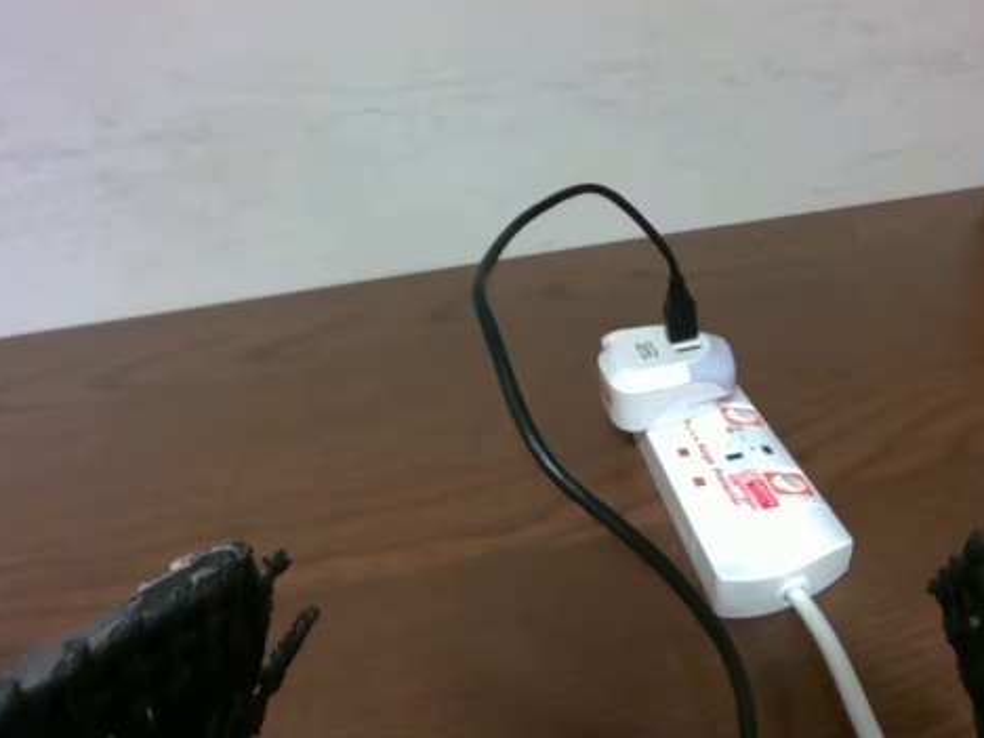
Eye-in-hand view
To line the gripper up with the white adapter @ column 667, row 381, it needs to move 3.5 centimeters to the right.
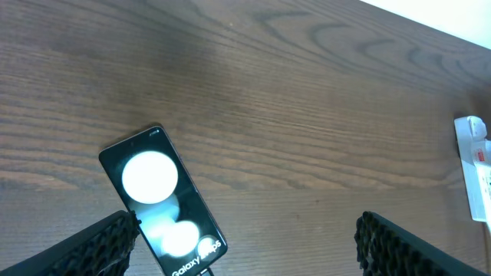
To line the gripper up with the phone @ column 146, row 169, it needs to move 10.7 centimeters to the left.
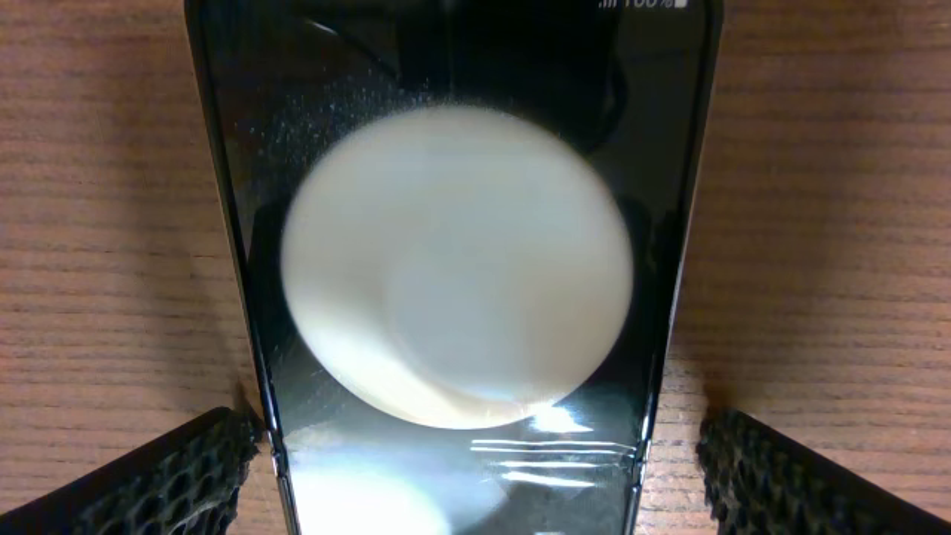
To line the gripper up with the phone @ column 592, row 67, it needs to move 1.7 centimeters to the right.
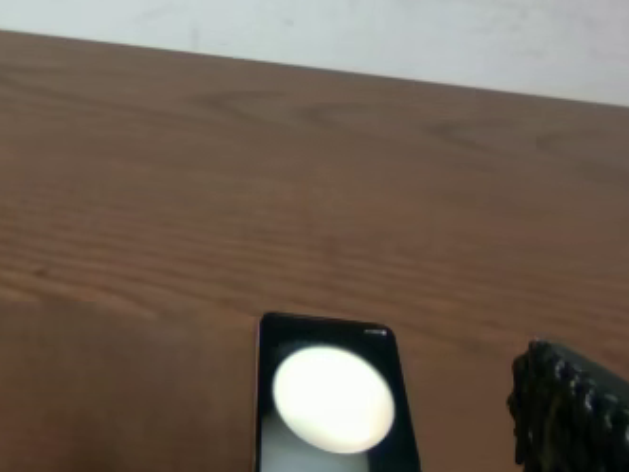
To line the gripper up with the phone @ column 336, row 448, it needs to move 4.2 centimeters to the right.
